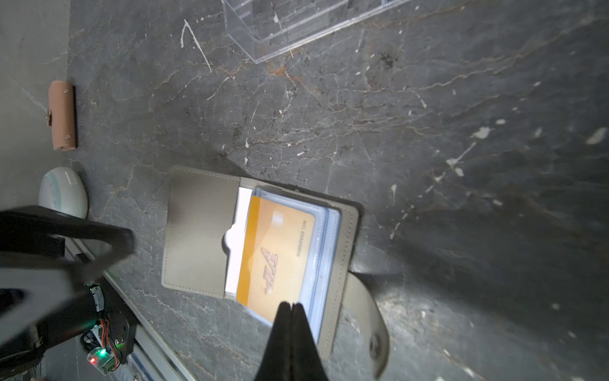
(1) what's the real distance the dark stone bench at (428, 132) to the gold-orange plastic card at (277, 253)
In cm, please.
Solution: about 12.2 centimetres
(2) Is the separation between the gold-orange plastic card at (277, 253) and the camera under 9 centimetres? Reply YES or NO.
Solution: NO
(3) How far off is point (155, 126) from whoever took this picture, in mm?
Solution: about 252 millimetres
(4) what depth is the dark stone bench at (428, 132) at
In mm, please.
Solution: about 119 millimetres
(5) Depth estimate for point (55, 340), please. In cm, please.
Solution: about 27.0 centimetres
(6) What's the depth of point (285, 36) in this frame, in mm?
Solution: about 161 millimetres
